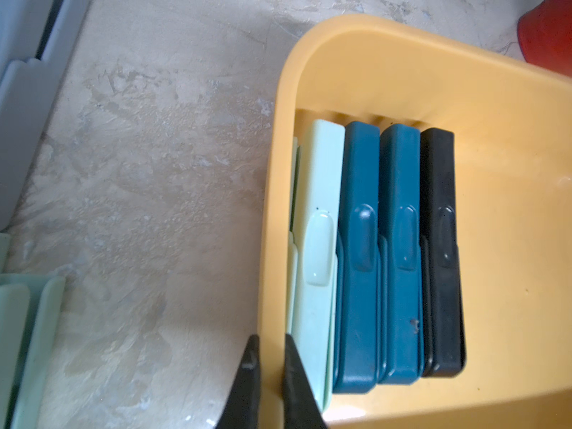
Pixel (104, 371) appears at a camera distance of 11.9 cm.
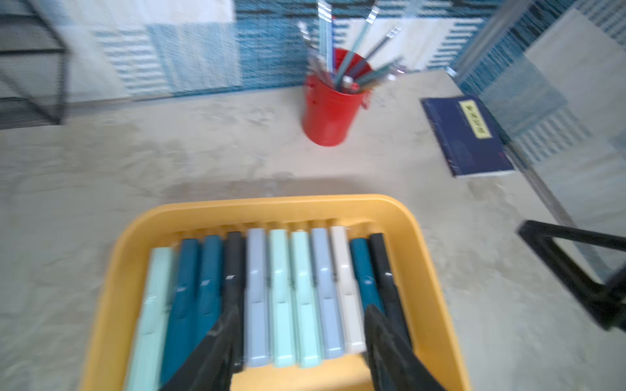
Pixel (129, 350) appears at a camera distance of 22.6 cm.
